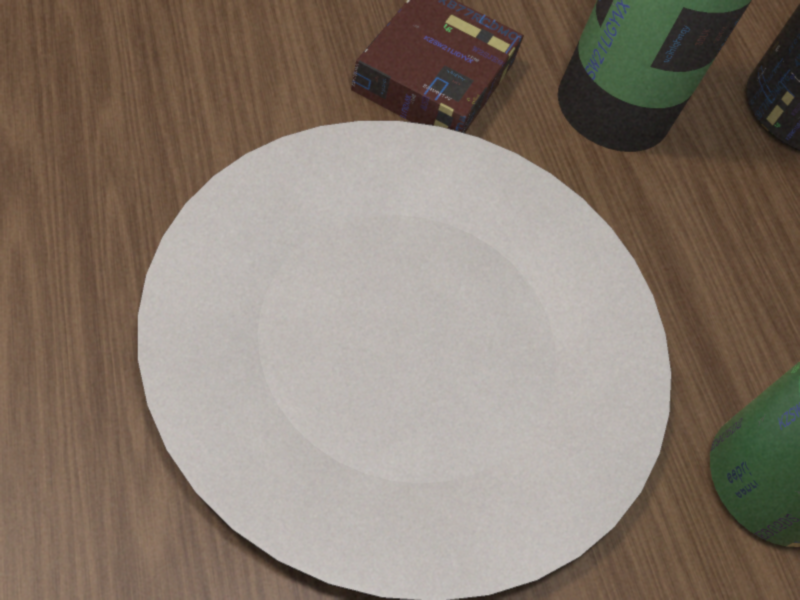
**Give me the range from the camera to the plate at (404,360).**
The camera sees the plate at (404,360) at a depth of 46.2 cm.

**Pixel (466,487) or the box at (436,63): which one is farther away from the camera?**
For pixel (466,487) versus the box at (436,63), the deeper object is the box at (436,63).

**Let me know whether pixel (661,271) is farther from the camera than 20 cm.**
Yes.

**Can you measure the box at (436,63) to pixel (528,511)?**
Straight-line distance, the box at (436,63) to pixel (528,511): 26.9 cm.

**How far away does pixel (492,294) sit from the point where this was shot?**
The scene depth at pixel (492,294) is 49.2 cm.

